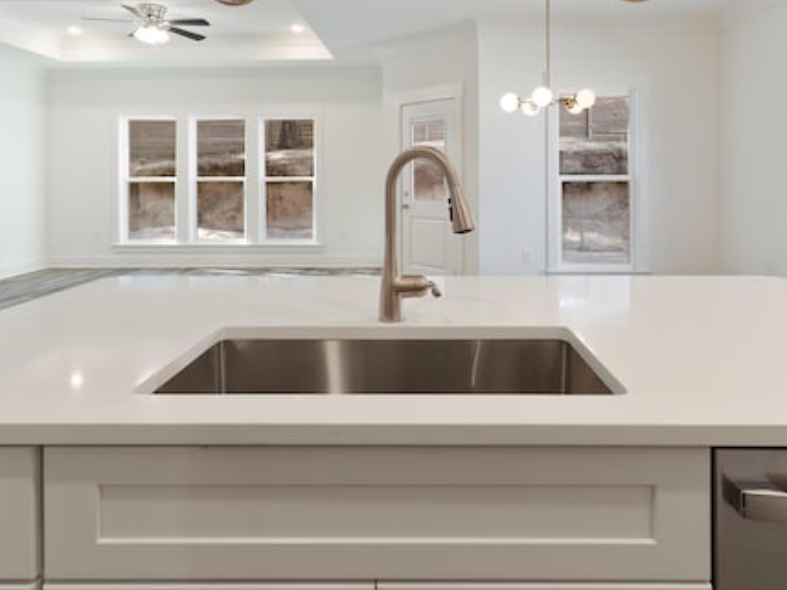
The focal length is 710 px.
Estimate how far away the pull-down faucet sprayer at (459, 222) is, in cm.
138.5
